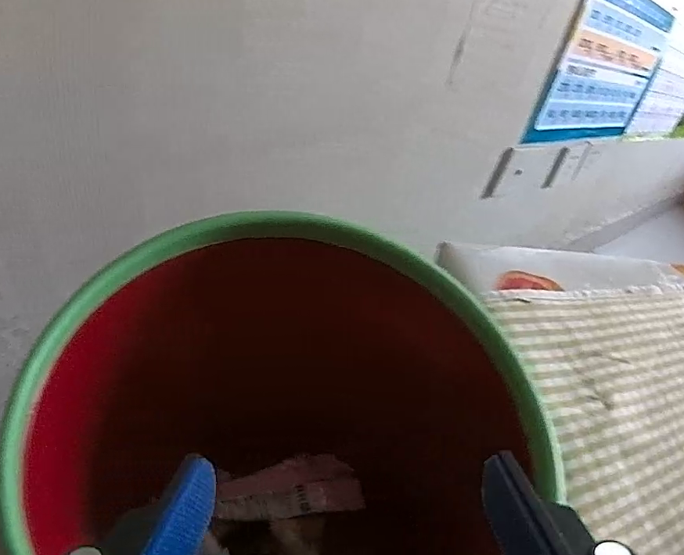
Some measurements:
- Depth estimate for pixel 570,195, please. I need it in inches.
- 34.6 in
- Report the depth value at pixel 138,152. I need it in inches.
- 12.6 in
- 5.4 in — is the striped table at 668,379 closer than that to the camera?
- No
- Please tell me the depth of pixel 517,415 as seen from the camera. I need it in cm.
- 21.0 cm
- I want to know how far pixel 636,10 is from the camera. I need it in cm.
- 54.8 cm
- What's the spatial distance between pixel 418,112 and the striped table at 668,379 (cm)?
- 34.0 cm
